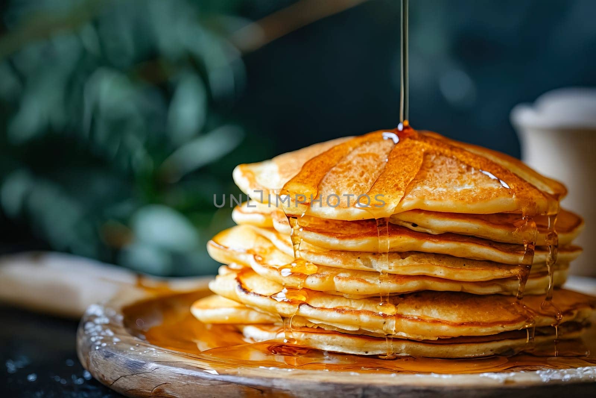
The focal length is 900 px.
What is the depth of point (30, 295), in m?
0.417
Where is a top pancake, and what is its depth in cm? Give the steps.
Location: (398, 179)
Endpoints: (234, 175), (563, 187)
Size in pixels = √((563 - 234)² + (187 - 175)²) = 329 px
Physical size ≈ 11.1 cm
Distance from the camera = focal length · physical size / size in pixels = 900 · 11.1 / 329 = 30.4 cm
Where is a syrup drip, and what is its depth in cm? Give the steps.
Location: (551, 269)
Endpoints: (551, 215), (555, 355)
Size in pixels = √((555 - 551)² + (355 - 215)²) = 140 px
Physical size ≈ 4.7 cm
Distance from the camera = focal length · physical size / size in pixels = 900 · 4.7 / 140 = 30.2 cm
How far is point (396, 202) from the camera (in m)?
0.288
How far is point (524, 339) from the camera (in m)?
0.304
